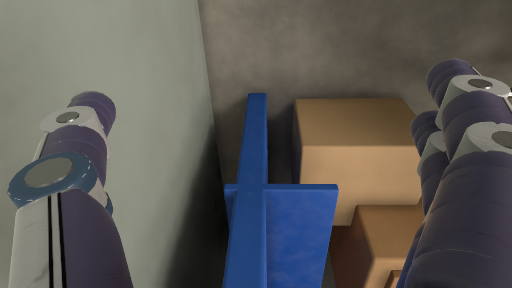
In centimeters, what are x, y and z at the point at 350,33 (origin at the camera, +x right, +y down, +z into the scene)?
(34.8, -40.7, 107.0)

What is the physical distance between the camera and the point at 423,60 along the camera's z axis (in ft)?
3.67

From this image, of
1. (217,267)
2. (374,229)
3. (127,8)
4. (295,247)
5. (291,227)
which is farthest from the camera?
(217,267)

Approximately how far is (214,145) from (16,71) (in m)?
1.04

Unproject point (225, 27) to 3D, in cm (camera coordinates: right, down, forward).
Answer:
(-11.3, -43.0, 107.3)

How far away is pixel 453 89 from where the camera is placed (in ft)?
0.31

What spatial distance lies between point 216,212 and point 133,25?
988mm

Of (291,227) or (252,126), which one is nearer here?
(291,227)

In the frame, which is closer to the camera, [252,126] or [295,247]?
[295,247]

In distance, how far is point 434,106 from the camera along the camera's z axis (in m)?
1.23

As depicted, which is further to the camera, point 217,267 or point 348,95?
point 217,267

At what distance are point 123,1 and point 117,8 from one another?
2.9 cm

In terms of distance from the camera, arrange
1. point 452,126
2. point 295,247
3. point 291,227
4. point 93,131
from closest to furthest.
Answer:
point 452,126
point 93,131
point 291,227
point 295,247

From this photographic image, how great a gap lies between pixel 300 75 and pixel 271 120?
0.24 metres

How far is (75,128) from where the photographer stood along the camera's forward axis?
9.9cm

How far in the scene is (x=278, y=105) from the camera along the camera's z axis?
1.25 meters

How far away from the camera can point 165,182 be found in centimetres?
70.2

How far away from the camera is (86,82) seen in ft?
1.31

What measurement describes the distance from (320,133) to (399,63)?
44.9cm

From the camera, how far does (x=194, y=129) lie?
0.97 metres

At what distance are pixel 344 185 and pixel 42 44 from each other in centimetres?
94.3

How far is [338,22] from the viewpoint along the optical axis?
41.29 inches

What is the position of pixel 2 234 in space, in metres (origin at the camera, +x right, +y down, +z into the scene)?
(-0.239, 0.085, 0.274)
